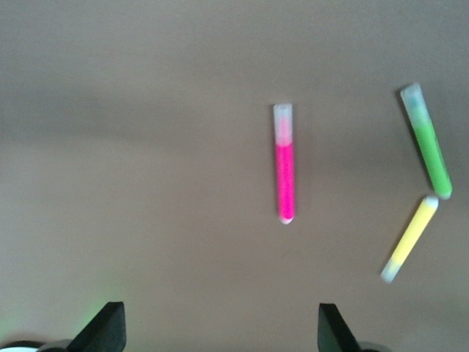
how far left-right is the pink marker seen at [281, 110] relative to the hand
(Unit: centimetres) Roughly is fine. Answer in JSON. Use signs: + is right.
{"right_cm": 5}
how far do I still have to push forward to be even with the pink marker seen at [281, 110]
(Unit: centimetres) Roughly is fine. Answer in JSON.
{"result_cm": 13}
